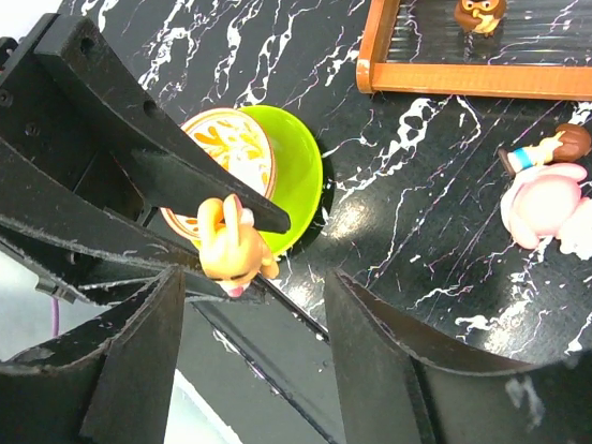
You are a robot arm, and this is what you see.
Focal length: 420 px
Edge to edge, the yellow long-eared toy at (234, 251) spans 0.9 in.
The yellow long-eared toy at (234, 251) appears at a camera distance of 5.8 in.
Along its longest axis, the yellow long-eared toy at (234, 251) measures 1.3 in.
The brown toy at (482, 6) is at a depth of 10.8 in.
